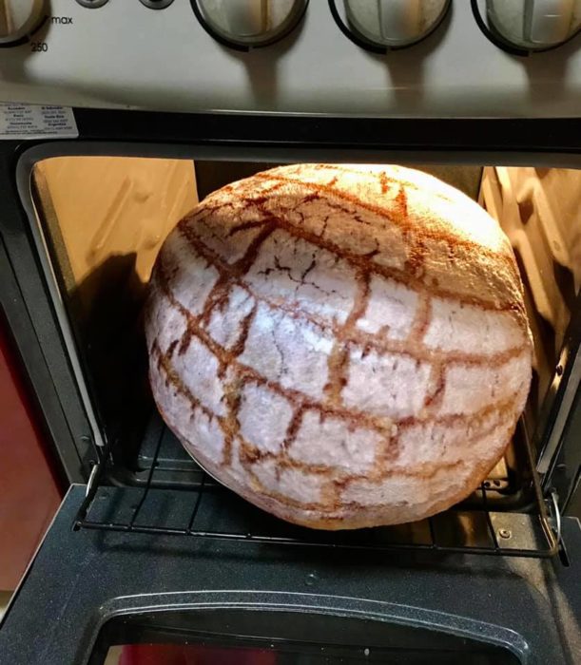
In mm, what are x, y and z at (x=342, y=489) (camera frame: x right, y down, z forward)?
(54, 164, 679)

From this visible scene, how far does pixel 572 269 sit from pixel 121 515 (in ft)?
2.06

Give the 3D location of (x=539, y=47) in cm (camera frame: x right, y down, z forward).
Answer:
(16, -19, 43)

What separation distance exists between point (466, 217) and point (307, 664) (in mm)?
547

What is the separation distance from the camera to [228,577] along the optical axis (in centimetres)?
76

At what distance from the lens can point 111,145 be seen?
58 cm

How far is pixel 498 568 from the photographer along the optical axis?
77 cm

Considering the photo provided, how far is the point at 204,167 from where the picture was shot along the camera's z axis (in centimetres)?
116

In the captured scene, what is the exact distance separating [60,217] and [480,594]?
2.07ft

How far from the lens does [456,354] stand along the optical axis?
2.13ft

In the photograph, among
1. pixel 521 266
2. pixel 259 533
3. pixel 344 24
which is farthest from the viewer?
pixel 521 266

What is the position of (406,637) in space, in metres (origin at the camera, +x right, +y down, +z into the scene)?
(0.13, 0.34, 0.73)

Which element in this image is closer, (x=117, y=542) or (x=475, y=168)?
(x=117, y=542)

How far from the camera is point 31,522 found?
0.98 meters

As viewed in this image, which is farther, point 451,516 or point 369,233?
point 451,516

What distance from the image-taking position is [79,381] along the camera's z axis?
79cm

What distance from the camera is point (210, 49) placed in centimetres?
45

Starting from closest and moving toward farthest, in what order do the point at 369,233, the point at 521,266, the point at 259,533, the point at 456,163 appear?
the point at 456,163 < the point at 369,233 < the point at 259,533 < the point at 521,266

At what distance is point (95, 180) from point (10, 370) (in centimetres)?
25

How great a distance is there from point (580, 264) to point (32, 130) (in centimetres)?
57

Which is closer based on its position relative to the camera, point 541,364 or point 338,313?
point 338,313

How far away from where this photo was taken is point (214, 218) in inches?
30.9

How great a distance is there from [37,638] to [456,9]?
73 centimetres
